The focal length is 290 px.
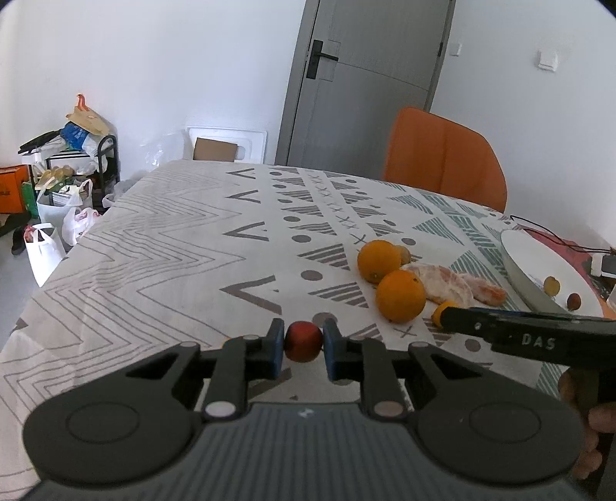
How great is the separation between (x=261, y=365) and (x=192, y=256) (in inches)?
6.38

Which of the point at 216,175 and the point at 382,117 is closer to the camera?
the point at 216,175

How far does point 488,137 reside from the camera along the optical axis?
1.077 meters

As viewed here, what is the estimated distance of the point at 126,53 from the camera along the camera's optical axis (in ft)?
3.485

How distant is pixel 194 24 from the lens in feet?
3.497

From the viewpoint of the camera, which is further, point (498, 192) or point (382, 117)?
point (382, 117)

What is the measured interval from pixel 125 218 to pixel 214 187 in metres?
0.128

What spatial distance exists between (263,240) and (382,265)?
11.1cm

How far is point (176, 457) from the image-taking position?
0.135 ft

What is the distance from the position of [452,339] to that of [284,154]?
5.131 feet

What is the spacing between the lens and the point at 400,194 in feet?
1.513

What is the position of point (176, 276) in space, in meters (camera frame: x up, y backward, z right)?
(-0.015, -0.206, -0.100)

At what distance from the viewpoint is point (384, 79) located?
4.580ft

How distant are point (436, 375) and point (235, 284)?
0.169 meters

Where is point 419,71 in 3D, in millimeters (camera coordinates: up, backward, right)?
(1132, -1372, 692)

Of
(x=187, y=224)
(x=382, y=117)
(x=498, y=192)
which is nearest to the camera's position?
(x=187, y=224)

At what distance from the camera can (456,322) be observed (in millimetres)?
184

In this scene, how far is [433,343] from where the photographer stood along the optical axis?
0.203 meters

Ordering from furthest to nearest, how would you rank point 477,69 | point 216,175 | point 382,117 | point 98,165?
point 382,117 > point 98,165 > point 477,69 > point 216,175

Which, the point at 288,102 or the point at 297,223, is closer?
the point at 297,223

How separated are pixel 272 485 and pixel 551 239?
0.811m

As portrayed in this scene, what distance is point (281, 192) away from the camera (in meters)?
0.371

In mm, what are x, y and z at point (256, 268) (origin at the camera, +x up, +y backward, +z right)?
(-9, -233, -40)
